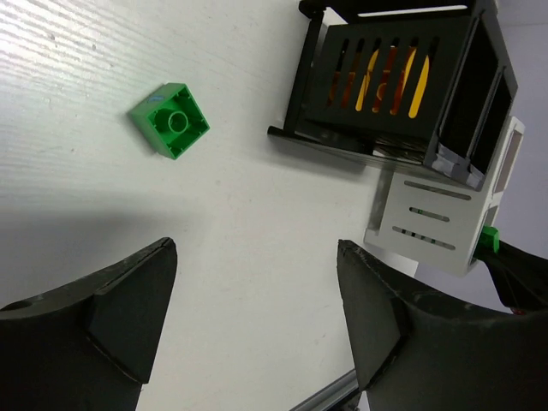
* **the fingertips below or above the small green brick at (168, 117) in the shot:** below
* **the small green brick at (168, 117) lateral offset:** left: 5cm
